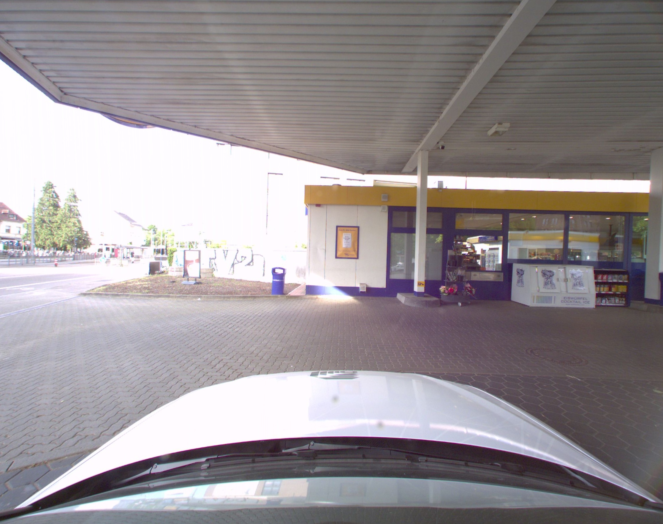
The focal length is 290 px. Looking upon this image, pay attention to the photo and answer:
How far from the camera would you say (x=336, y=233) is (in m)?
9.37

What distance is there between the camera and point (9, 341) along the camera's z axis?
5365 mm

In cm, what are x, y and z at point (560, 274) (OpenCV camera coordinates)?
(661, 34, 835)

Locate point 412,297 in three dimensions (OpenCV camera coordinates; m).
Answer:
(2.26, 0.98, 8.02)

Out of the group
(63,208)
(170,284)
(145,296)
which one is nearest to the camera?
(145,296)

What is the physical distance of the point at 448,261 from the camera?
8.43 metres

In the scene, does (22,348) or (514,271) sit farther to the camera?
(514,271)

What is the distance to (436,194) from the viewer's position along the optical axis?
9.18m

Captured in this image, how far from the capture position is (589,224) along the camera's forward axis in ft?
39.2

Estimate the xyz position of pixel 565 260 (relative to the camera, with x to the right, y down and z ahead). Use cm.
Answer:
(745, -5, 921)

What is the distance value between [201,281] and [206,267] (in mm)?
5199

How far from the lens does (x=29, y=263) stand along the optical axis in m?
31.0

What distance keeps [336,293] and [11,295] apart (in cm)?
1307

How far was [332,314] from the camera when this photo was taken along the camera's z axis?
277 inches

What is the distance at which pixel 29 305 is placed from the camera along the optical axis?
29.9ft

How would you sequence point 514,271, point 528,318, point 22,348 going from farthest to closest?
point 514,271 → point 528,318 → point 22,348

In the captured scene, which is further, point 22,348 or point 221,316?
point 221,316

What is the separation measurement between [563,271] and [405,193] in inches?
198

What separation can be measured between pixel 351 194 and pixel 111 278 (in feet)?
61.6

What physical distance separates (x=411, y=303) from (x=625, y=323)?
4701 mm

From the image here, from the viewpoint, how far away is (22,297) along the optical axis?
11015 millimetres

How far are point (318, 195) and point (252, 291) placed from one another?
13.7 feet

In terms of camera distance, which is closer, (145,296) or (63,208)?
(145,296)
